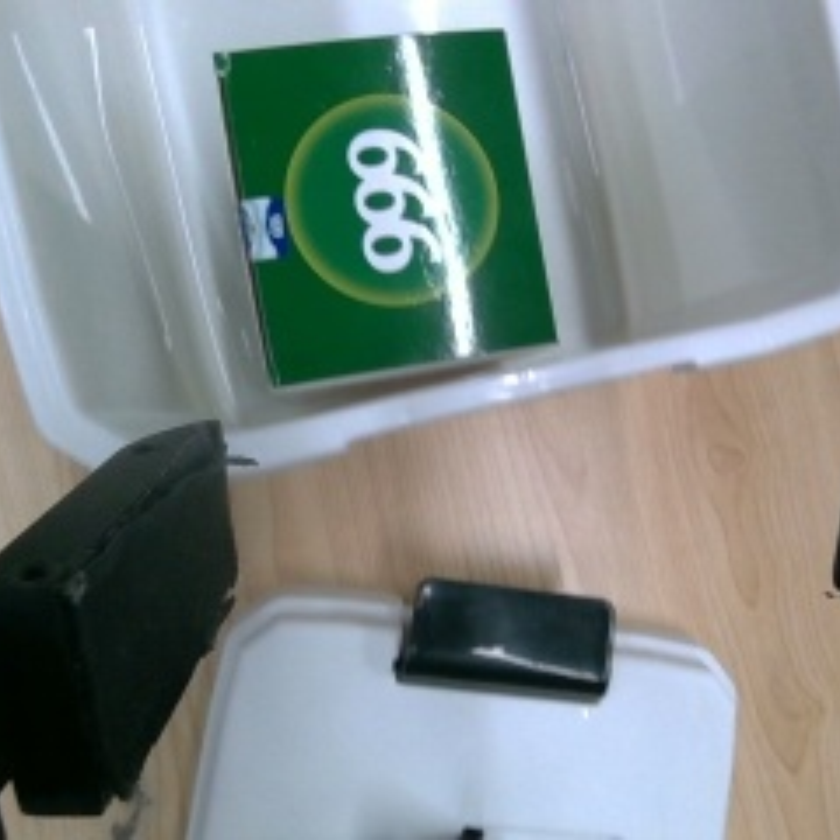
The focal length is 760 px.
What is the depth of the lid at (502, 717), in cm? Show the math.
Actual span ≈ 17.2 cm
Endpoints: (211, 717), (733, 717)
Span in the image = 733 - 211 = 522 px
Depth = focal length * actual span / span in the image = 760 * 17.2 / 522 = 25.0 cm
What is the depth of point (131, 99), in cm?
24.3
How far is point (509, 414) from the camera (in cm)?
27.8
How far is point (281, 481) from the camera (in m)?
0.265
